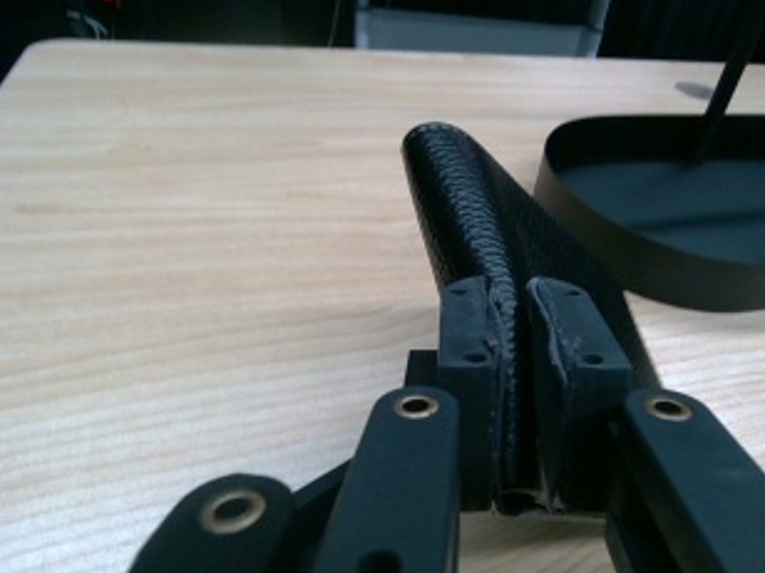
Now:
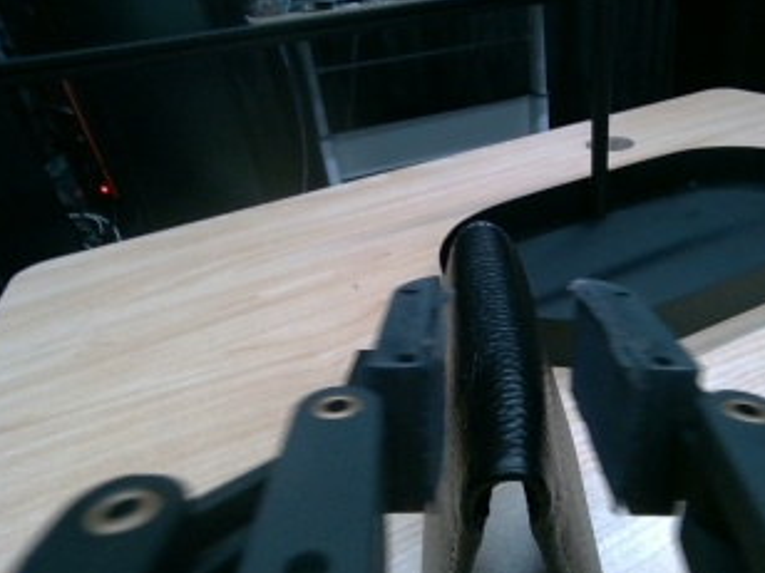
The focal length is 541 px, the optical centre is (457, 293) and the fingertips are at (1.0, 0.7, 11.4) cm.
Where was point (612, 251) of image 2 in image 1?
[708, 199]
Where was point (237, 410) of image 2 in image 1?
[300, 257]
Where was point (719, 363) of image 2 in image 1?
out of view
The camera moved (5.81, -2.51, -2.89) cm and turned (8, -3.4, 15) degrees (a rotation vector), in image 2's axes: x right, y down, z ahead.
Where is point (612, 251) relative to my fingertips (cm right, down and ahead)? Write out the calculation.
Same point in image 1: (708, 199)
Lens distortion: small
Corrected for the turn = (708, 199) rotated by (-8, 3.4, -15) degrees = (718, 207)
Disparity in x = 718 - 612 = 106 px
Pixels from centre = 718 - 457 = 261 px
Depth = (focal length × move right - pixels from centre × move ahead) / disparity = (541 × 5.81 - 261 × (-2.89)) / 106 = (3143.21 - (-754.29)) / 106 = 3897.5 / 106 = 36.8 cm
Right of the camera = (x - centre x) × depth / focal length = (612 - 457) × 36.8 / 541 = 10.5 cm
Down from the camera = (y - centre y) × depth / focal length = (251 - 293) × 36.8 / 541 = -2.9 cm
Offset = (right, down, depth) - fingertips = (10.5, -2.9, 36.8) - (1.0, 0.7, 11.4) = (9.5, -3.6, 25.4) cm
If I closed now, would that point be between the fingertips? no
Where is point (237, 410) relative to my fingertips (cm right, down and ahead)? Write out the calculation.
Same point in image 1: (300, 257)
Lens distortion: small
Corrected for the turn = (300, 257) rotated by (-8, 3.4, -15) degrees = (339, 369)
Disparity in x = 339 - 237 = 102 px
Pixels from centre = 339 - 457 = -118 px
Depth = (focal length × move right - pixels from centre × move ahead) / disparity = (541 × 5.81 - (-118) × (-2.89)) / 102 = (3143.21 - 341.02) / 102 = 2802.19 / 102 = 27.5 cm
Right of the camera = (x - centre x) × depth / focal length = (237 - 457) × 27.5 / 541 = -11.2 cm
Down from the camera = (y - centre y) × depth / focal length = (410 - 293) × 27.5 / 541 = 5.9 cm
Offset = (right, down, depth) - fingertips = (-11.2, 5.9, 27.5) - (1.0, 0.7, 11.4) = (-12.2, 5.2, 16.1) cm
If I closed now, would that point be between the fingertips? no
